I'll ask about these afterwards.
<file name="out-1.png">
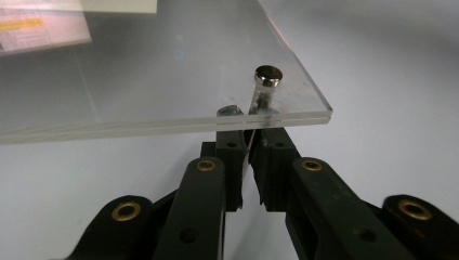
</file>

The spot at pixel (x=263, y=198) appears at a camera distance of 8.2 cm.
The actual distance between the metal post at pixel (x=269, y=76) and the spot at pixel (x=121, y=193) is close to 8.9 cm.
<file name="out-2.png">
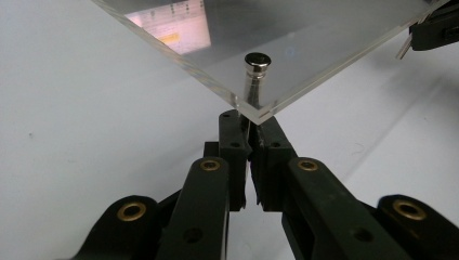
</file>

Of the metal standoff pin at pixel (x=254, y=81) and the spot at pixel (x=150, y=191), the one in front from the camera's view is the metal standoff pin at pixel (x=254, y=81).
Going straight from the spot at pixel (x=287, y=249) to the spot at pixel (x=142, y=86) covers 14.0 cm.
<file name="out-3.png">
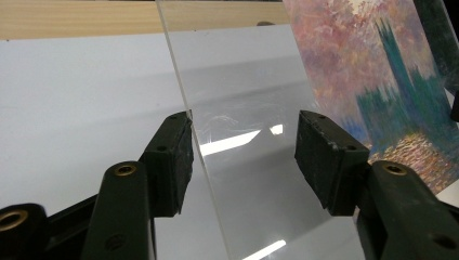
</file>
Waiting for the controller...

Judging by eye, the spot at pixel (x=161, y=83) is 25.6 cm from the camera.
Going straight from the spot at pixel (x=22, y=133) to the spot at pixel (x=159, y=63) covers 14.5 cm.
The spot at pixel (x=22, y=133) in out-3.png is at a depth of 18.8 cm.
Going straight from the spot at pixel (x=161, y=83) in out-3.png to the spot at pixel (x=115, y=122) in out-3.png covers 6.7 cm.
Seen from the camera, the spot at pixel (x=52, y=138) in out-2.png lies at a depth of 13.1 cm.
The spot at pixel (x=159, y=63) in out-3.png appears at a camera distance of 27.2 cm.
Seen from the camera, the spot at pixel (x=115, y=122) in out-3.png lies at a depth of 21.6 cm.
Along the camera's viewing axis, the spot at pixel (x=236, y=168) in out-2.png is 8.0 cm out.
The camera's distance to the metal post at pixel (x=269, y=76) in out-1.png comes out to 8.5 cm.
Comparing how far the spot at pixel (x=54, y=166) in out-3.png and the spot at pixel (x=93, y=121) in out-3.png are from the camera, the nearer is the spot at pixel (x=54, y=166) in out-3.png.
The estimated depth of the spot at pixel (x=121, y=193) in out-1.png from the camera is 11.5 cm.
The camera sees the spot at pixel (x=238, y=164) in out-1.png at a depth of 7.8 cm.
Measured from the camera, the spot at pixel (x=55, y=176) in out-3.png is 17.9 cm away.
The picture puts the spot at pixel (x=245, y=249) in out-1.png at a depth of 10.9 cm.
